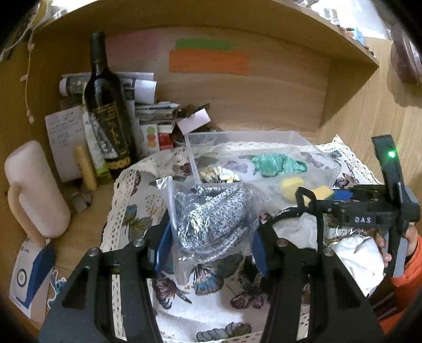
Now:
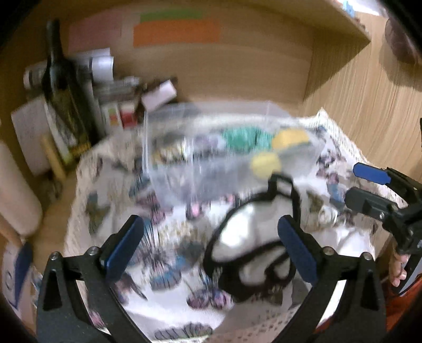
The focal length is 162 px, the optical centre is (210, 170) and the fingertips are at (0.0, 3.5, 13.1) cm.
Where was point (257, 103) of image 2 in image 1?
[281, 132]
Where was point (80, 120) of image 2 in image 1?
[122, 135]
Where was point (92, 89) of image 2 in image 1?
[134, 107]
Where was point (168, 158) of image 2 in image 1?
[208, 178]
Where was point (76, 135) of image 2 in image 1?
[117, 148]
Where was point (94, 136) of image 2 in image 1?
[133, 152]
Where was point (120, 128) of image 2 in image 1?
[156, 148]
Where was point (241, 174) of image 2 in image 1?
[271, 195]
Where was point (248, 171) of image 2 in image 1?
[277, 192]
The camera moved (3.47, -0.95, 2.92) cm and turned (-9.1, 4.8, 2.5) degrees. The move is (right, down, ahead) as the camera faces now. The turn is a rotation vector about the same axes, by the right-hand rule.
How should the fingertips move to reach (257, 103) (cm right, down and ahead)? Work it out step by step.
Same point in image 1: (281, 132)
Lens distortion: too large to triangulate
Depth by eye ≈ 30.3 cm
Right of the camera ≈ 9.6 cm
Down from the camera ≈ -13.7 cm
From the fingertips = (right, down, depth) − fingertips = (9.6, -13.7, 30.3) − (0.0, 3.5, 13.1) = (9.6, -17.2, 17.2) cm
If I closed now, would that point be between the fingertips? no
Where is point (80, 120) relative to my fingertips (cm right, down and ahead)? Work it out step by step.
Same point in image 1: (122, 135)
Lens distortion: too large to triangulate
Depth by eye ≈ 17.9 cm
Right of the camera ≈ -19.9 cm
Down from the camera ≈ -7.7 cm
From the fingertips = (right, down, depth) − fingertips = (-19.9, -7.7, 17.9) − (0.0, 3.5, 13.1) = (-19.9, -11.2, 4.8) cm
If I closed now, would that point be between the fingertips? no
